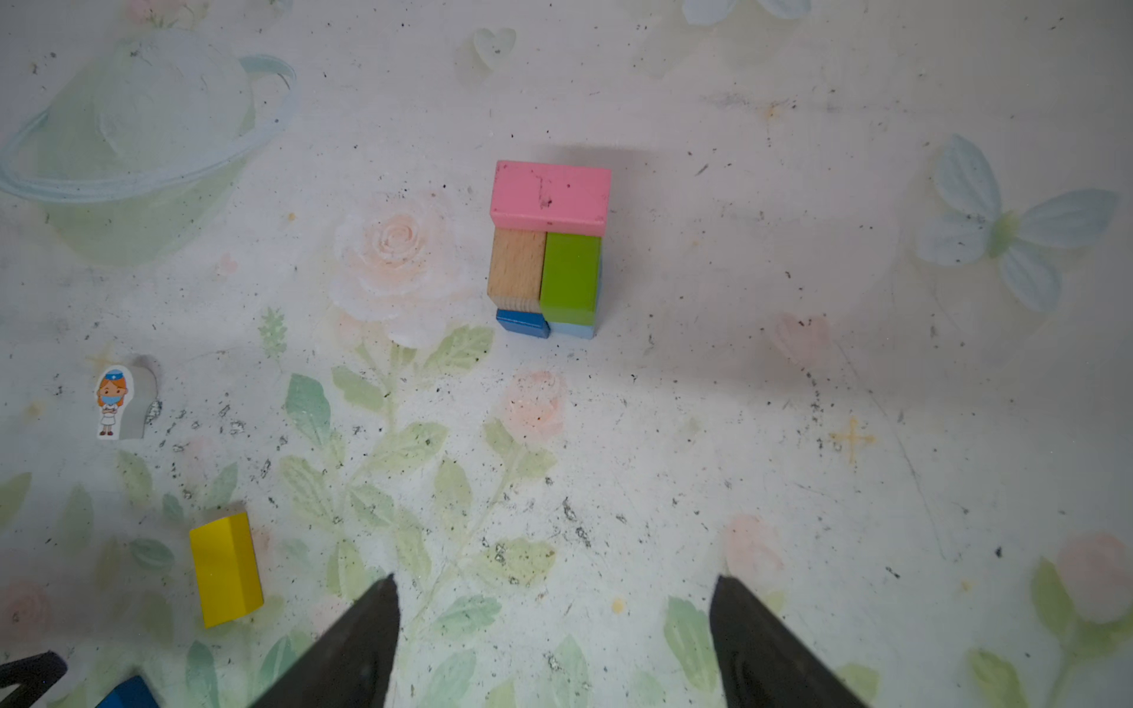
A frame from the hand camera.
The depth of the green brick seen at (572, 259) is 0.211 m.
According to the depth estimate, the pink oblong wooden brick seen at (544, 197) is 0.200 m from the camera.
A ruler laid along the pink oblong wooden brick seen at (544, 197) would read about 0.059 m.
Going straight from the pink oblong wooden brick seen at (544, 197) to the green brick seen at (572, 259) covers 0.032 m.
